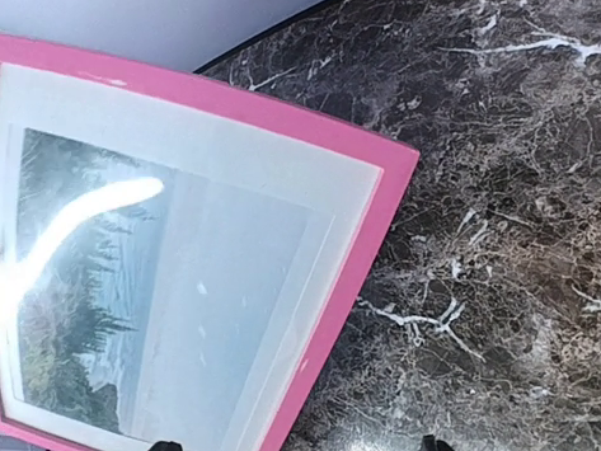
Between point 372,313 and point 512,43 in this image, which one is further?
point 372,313

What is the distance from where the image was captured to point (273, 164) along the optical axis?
29.7 centimetres

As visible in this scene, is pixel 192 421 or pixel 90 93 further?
pixel 192 421

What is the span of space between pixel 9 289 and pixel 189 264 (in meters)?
0.175

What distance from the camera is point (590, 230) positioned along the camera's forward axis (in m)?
0.259

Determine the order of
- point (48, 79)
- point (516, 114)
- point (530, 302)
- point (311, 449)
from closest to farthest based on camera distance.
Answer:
point (48, 79) < point (530, 302) < point (516, 114) < point (311, 449)

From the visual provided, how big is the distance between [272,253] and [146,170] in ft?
0.363

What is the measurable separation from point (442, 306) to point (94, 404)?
345mm

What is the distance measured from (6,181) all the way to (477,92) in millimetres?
395

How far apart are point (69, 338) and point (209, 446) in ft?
0.588

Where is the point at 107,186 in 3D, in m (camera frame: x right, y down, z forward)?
(-0.140, -0.029, 0.295)

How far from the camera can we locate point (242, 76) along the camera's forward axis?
0.665 meters

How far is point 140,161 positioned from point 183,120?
0.044 m

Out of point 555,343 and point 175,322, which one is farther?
point 175,322

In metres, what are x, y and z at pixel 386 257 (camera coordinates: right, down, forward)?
(0.080, 0.029, 0.397)

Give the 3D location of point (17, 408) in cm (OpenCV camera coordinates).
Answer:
(-31.4, 19.9, 38.1)

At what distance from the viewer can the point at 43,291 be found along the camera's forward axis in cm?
32.7

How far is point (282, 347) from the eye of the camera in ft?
1.173

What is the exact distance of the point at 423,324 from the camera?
35.4 centimetres

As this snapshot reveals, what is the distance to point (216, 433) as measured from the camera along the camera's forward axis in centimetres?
39.4

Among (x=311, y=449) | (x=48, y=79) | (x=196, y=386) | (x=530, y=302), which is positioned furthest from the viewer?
(x=311, y=449)

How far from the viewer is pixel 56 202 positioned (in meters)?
0.297

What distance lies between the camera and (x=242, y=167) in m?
0.297
